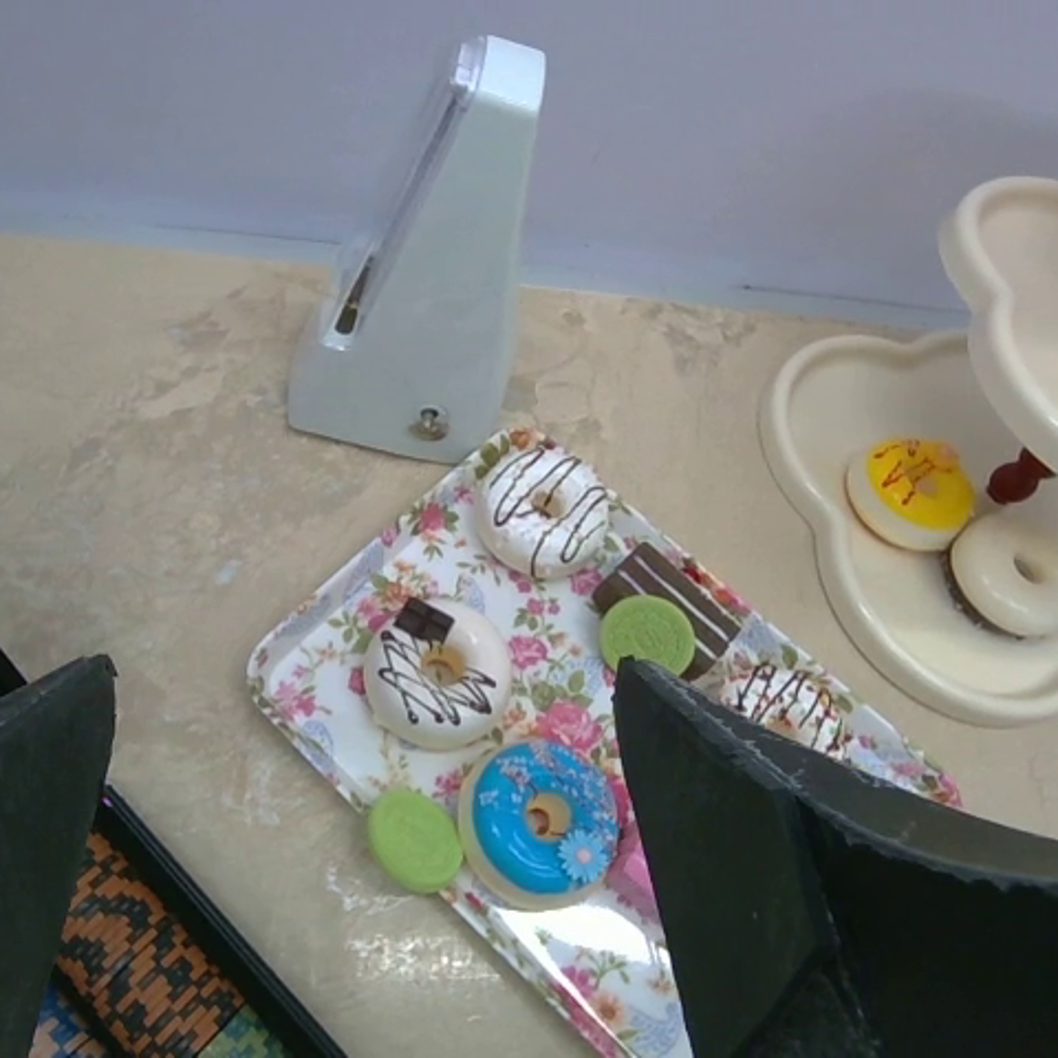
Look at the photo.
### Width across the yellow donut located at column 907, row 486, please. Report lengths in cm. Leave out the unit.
7.2

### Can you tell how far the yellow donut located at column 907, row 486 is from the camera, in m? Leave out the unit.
0.471

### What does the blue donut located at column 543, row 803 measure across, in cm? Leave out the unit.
6.0

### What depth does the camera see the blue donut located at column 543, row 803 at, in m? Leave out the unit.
0.358

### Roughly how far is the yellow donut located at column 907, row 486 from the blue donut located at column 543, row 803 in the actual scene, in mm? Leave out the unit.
283

